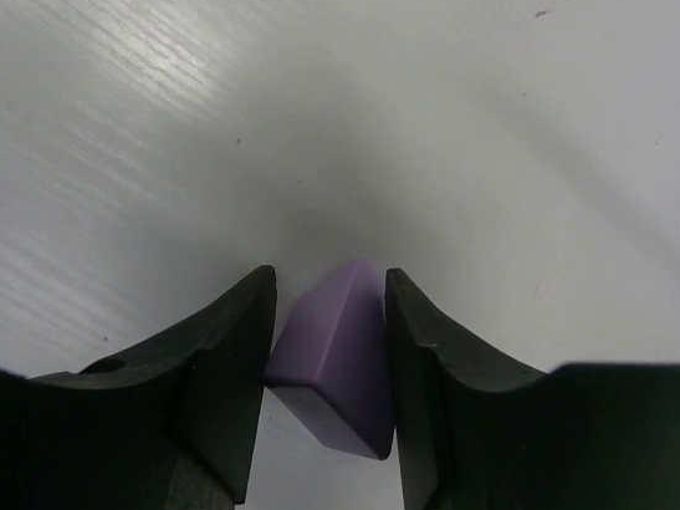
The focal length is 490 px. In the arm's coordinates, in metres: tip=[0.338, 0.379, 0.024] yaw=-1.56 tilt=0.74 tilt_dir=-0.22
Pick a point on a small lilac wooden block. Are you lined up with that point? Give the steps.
Small lilac wooden block: at (327, 375)
Spot straight below the gripper: (328, 279)
Offset right in the image: about -0.005 m
Offset up in the image: about -0.016 m
Image right, in the arm's axes = (cos(yaw), sin(yaw)) = (cos(-1.56), sin(-1.56)) = (0.011, -1.000)
Image up, in the arm's axes = (-sin(yaw), cos(yaw)) = (1.000, 0.011)
Move = offset right * image right + offset up * image up = -0.005 * (0.011, -1.000) + (-0.016) * (1.000, 0.011) = (-0.016, 0.005) m
New position = tip + move = (0.338, 0.379) + (-0.016, 0.005) = (0.322, 0.384) m
Distance to move = sqrt((-0.016)^2 + 0.005^2) = 0.017 m
Lined up (within 0.02 m)? 0.017 < 0.02, so yes
